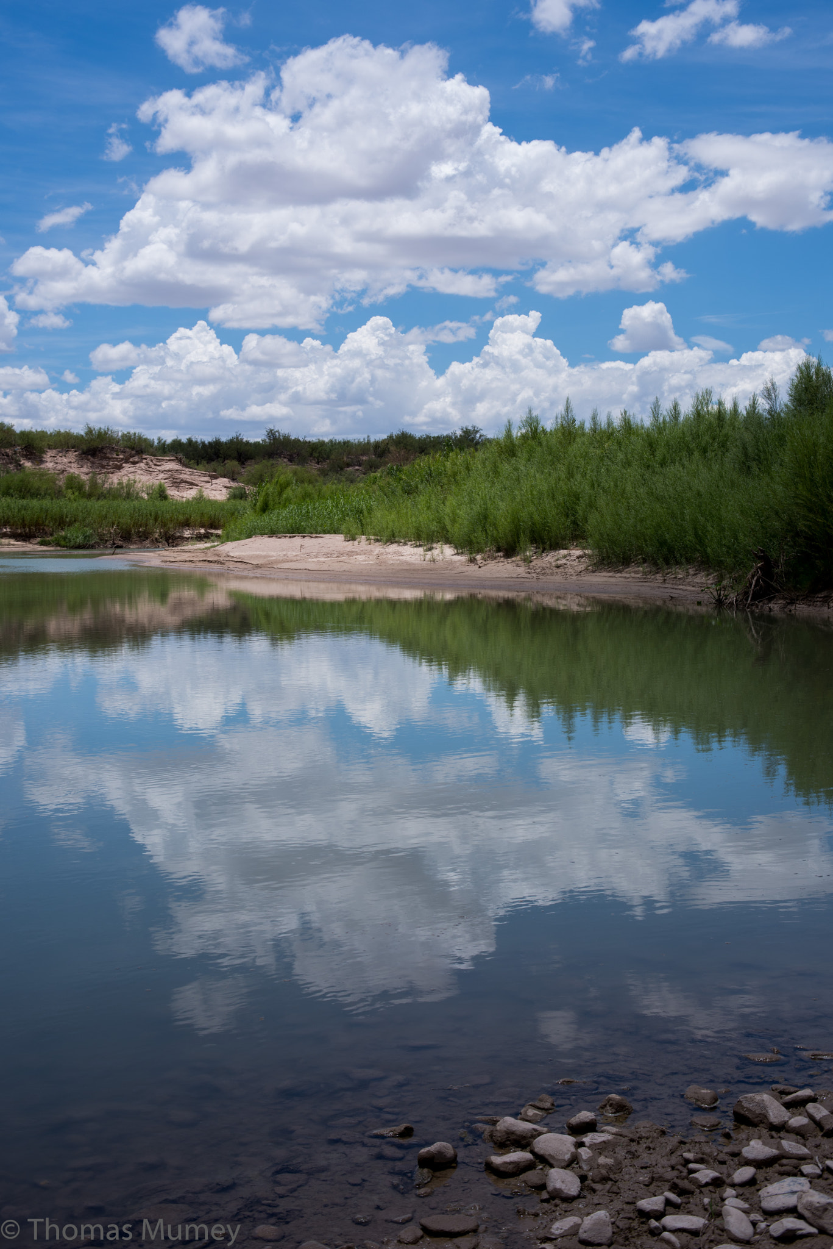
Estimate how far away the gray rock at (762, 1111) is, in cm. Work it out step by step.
Opposite edges: (734, 1105), (791, 1115)
Physical span ≈ 14.7 cm
Span in the image = √((791 − 734)² + (1115 − 1105)²) = 58 px
Focal length ≈ 950 px
Depth = focal length × physical span ÷ span in the image = 950 × 14.7 ÷ 58 = 240.8 cm
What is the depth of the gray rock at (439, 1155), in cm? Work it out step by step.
Opposite edges: (417, 1155), (457, 1155)
Physical span ≈ 9.6 cm
Span in the image = 457 − 417 = 40 px
Depth = focal length × physical span ÷ span in the image = 950 × 9.6 ÷ 40 = 228.0 cm
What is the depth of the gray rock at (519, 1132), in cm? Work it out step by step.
Opposite edges: (498, 1121), (545, 1134)
Physical span ≈ 12.1 cm
Span in the image = √((545 − 498)² + (1134 − 1121)²) = 49 px
Depth = focal length × physical span ÷ span in the image = 950 × 12.1 ÷ 49 = 234.6 cm
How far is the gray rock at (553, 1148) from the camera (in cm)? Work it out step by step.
Opposite edges: (531, 1149), (576, 1149)
Physical span ≈ 11.0 cm
Span in the image = 576 − 531 = 45 px
Depth = focal length × physical span ÷ span in the image = 950 × 11.0 ÷ 45 = 232.2 cm
